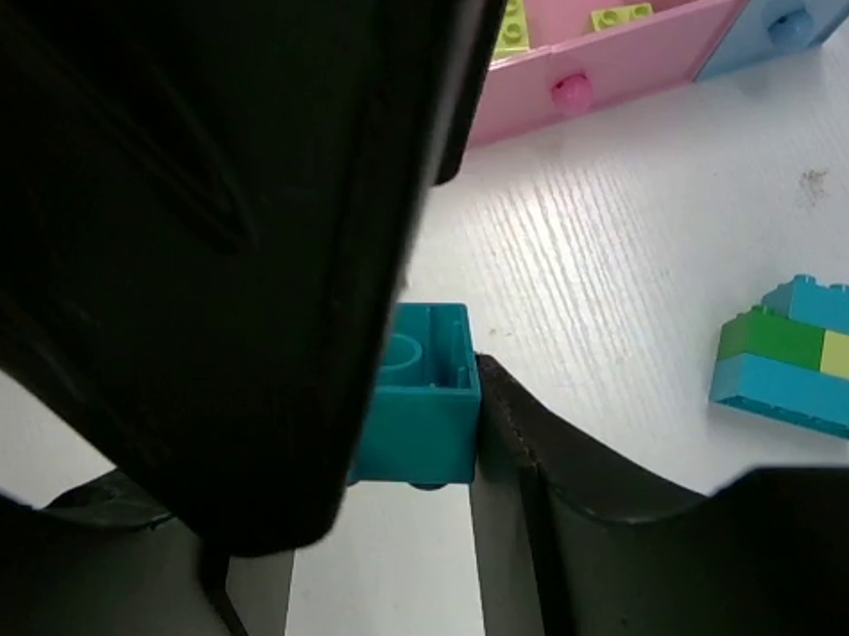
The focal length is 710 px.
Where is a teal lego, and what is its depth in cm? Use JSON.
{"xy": [420, 430], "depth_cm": 11.6}
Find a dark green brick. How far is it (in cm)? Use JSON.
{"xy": [758, 332], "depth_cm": 30.1}
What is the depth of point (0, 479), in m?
0.336
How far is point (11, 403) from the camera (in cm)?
34.6
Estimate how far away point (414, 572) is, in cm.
31.2
